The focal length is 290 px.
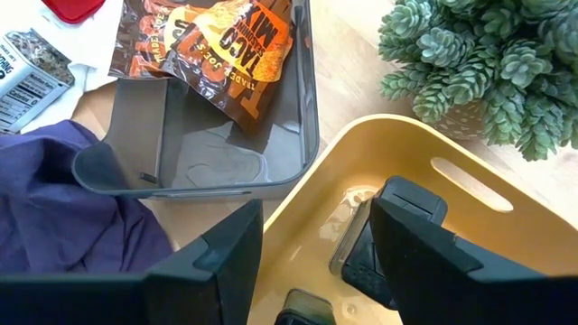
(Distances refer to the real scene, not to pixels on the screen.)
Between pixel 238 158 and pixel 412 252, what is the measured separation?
18.6cm

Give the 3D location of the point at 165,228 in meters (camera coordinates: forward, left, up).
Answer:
(0.231, 0.098, -0.053)

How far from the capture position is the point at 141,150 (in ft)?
0.781

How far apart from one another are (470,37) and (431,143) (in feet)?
0.194

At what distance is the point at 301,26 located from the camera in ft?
0.853

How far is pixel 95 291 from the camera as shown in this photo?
35mm

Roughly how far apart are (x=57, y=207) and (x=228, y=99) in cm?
12.1

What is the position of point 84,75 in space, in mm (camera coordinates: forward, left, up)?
(258, 182, 77)

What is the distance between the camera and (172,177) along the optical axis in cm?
24.4

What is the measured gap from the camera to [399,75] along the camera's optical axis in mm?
183

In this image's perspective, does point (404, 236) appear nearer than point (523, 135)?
Yes

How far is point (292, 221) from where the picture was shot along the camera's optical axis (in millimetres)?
179

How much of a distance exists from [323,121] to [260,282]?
0.137 meters

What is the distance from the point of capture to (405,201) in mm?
141

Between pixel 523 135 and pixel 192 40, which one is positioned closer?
pixel 523 135

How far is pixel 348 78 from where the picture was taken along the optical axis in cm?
26.1

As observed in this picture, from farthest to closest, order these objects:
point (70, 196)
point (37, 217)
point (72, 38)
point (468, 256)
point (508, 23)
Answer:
1. point (72, 38)
2. point (37, 217)
3. point (70, 196)
4. point (508, 23)
5. point (468, 256)
